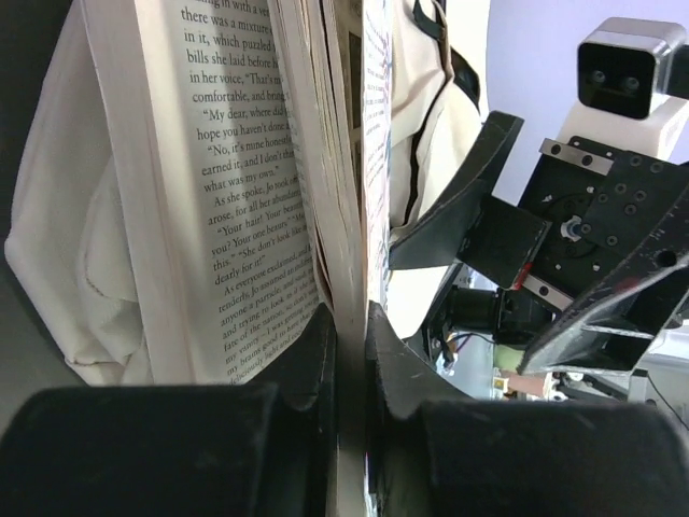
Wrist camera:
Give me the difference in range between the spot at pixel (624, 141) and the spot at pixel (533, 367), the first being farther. around 54 millimeters
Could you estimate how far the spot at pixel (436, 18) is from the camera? around 315 millimeters
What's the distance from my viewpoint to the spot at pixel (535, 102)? around 717 millimeters
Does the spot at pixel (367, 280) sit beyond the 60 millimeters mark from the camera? yes
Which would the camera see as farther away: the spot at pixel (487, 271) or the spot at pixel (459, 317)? the spot at pixel (459, 317)
